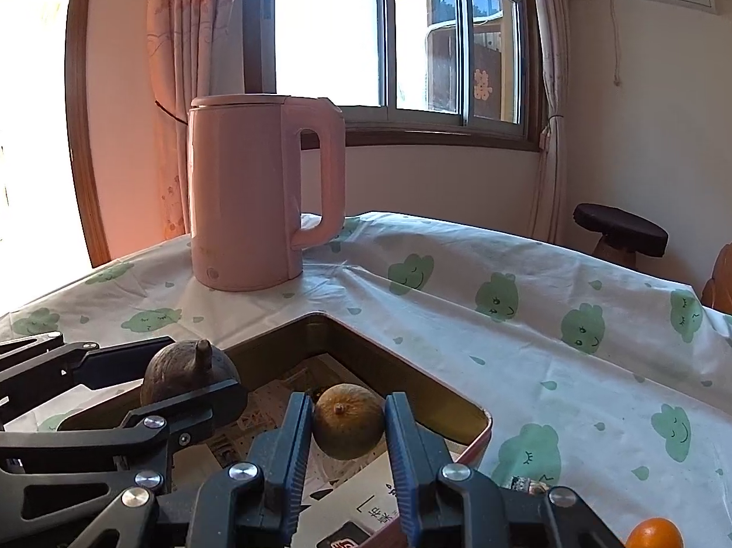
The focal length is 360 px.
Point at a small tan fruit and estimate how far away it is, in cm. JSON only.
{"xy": [348, 428], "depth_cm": 10.8}
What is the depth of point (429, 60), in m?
1.33
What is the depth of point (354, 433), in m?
0.11
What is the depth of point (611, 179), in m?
1.72
